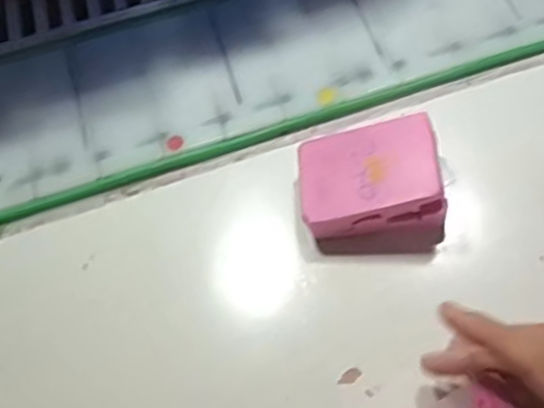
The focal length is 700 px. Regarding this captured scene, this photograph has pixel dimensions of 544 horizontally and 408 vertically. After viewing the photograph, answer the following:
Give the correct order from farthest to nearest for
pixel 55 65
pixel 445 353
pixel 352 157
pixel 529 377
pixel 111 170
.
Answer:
pixel 55 65
pixel 111 170
pixel 352 157
pixel 445 353
pixel 529 377

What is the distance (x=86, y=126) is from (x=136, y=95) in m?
0.035

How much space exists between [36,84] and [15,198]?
87 mm

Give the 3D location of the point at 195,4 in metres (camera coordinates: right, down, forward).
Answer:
(-0.051, -0.137, 0.490)

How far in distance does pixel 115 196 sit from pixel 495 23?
265 millimetres

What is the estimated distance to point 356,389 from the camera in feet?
1.165

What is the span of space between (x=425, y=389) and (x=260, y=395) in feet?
0.279

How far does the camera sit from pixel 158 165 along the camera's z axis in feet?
1.425

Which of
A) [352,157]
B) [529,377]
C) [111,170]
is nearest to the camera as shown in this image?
[529,377]

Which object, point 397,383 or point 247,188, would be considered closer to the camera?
point 397,383

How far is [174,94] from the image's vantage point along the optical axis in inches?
17.83

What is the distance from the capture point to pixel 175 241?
16.29 inches

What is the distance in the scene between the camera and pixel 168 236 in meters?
0.416

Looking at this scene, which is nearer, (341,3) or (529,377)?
(529,377)

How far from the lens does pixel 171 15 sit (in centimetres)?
48.7

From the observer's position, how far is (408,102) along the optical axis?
0.440 meters

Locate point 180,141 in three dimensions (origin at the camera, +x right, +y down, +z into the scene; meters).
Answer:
(-0.054, -0.038, 0.437)

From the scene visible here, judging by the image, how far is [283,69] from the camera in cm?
45.4

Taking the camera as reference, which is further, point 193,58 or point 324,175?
point 193,58

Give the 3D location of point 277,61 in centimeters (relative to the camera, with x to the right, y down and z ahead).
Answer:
(0.5, -9.3, 45.8)

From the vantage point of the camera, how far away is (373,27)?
18.18 inches

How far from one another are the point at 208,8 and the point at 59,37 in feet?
0.344

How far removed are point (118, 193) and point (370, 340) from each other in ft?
0.577
